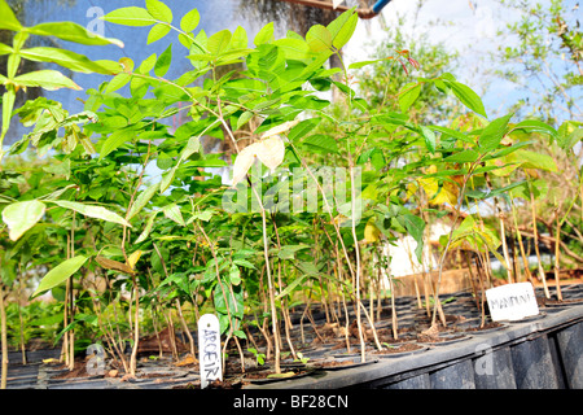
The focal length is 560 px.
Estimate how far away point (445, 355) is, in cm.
66.3
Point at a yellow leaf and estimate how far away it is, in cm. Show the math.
Pixel: (261, 152)
Endpoints: (233, 171), (283, 143)
Apparent size = sqrt((283 - 233)^2 + (171 - 143)^2) = 57 px
Actual size ≈ 5.3 cm
Distance from the camera = focal length * actual size / apparent size = 560 * 5.3 / 57 = 52.1 cm
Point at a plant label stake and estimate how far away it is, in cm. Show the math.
Pixel: (209, 349)
Endpoints: (209, 314), (210, 381)
Apparent size = sqrt((210 - 209)^2 + (381 - 314)^2) = 67 px
Actual size ≈ 7.3 cm
Distance from the camera = focal length * actual size / apparent size = 560 * 7.3 / 67 = 61.0 cm
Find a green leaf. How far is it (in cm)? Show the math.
Pixel: (64, 60)
Endpoints: (22, 49), (110, 71)
Apparent size = sqrt((110 - 22)^2 + (71 - 49)^2) = 91 px
Actual size ≈ 7.0 cm
Distance from the camera = focal length * actual size / apparent size = 560 * 7.0 / 91 = 43.1 cm
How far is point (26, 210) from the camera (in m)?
0.43
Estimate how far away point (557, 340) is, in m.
0.89
